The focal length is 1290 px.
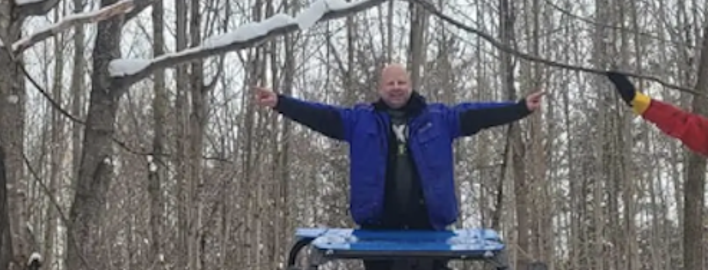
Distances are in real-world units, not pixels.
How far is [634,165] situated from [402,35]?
794cm

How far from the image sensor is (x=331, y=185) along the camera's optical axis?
3214 cm

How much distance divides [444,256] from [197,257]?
11071 millimetres

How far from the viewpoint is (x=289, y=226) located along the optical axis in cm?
2733

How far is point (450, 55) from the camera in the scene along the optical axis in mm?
25692

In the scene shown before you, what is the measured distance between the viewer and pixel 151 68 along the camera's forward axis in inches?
330

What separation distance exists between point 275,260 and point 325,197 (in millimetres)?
8864

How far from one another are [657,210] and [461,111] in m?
22.3

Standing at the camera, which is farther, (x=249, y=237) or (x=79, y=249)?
(x=249, y=237)

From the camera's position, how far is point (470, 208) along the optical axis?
2934 cm

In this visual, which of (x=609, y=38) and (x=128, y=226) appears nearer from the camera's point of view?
(x=609, y=38)

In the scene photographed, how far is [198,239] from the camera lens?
57.9 feet

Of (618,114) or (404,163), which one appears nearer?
(404,163)

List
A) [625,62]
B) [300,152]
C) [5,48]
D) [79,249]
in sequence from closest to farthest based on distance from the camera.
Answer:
1. [5,48]
2. [79,249]
3. [625,62]
4. [300,152]

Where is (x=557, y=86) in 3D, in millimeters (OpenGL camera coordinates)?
(4071, 956, -26051)

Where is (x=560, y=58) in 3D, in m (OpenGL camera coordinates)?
(3.97, 1.47, -25.06)

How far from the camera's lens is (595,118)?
27.8m

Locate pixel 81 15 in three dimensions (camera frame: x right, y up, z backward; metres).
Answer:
(-1.60, 0.70, -7.50)

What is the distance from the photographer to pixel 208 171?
89.8 ft

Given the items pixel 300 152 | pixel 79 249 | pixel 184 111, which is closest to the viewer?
pixel 79 249

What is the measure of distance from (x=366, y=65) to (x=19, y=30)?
15.2m

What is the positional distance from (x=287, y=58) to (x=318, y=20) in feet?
40.2

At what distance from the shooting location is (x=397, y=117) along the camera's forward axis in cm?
785
